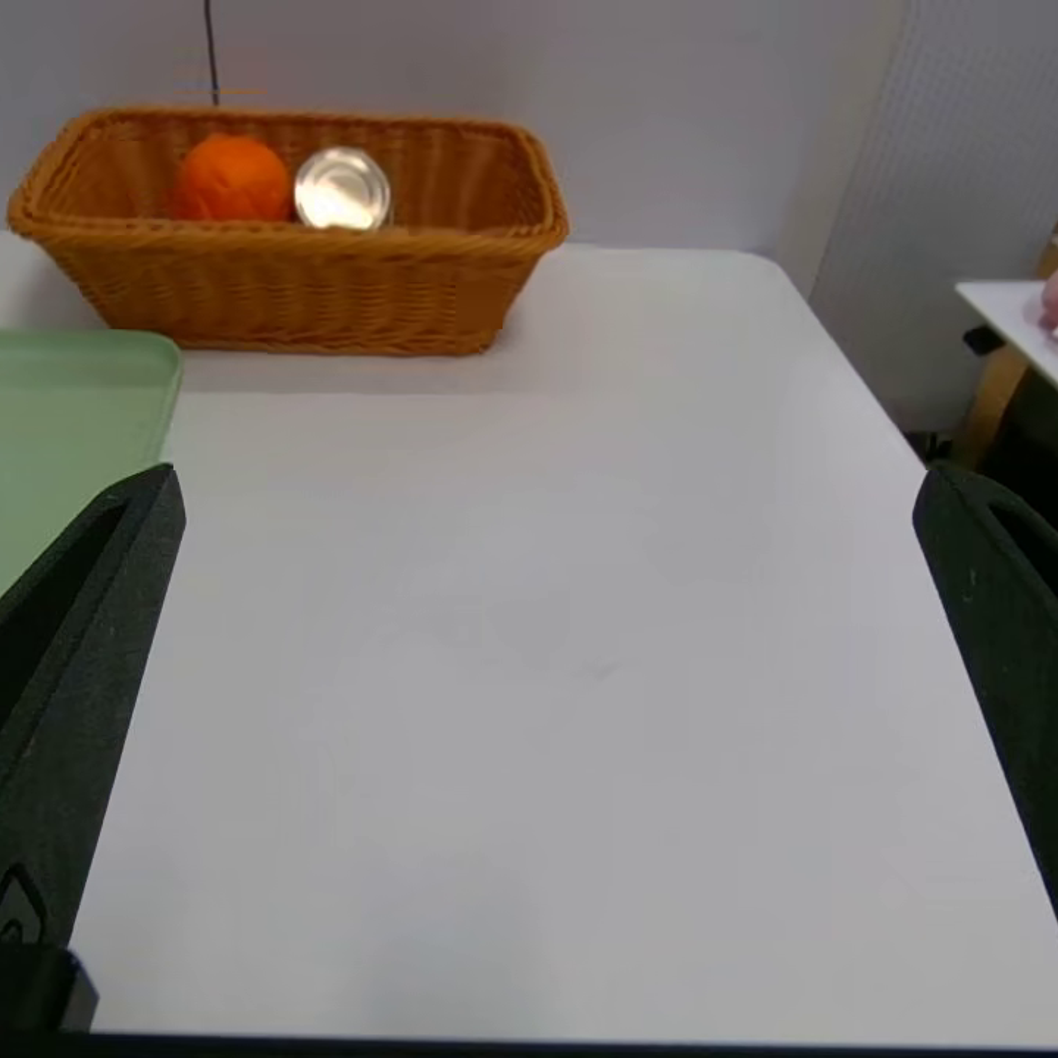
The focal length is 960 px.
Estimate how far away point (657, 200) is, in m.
0.68
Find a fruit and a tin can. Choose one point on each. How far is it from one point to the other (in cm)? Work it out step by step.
Fruit: pixel (229, 181), depth ≈ 55.9 cm
Tin can: pixel (341, 185), depth ≈ 58.6 cm
Difference in the image plane ≈ 6.3 cm
Depth difference = 58.6 - 55.9 = 2.7 cm
Distance = sqrt(difference in the image plane^2 + depth difference^2) = sqrt(6.3^2 + 2.7^2) = 6.9 cm
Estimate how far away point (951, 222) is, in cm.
146.9
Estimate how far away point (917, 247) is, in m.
1.50
